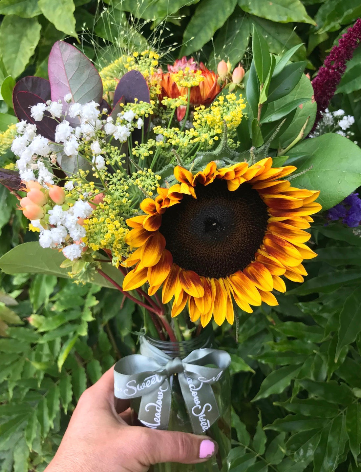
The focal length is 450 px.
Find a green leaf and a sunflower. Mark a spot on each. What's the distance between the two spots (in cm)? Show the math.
Green leaf: at (310, 407), depth ≈ 46.4 cm
Sunflower: at (222, 238), depth ≈ 35.4 cm
Offset across the image ≈ 20.4 cm
Depth offset = 46.4 - 35.4 = 11.0 cm
Straight-line distance = √(offset across the image² + depth offset²) = √(20.4² + 11.0²) = 23.2 cm
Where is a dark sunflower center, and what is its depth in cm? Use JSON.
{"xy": [216, 229], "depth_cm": 34.9}
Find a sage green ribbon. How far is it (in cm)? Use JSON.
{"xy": [158, 387], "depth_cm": 41.8}
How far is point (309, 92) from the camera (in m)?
0.354
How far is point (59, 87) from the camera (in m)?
0.348
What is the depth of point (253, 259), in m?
0.361
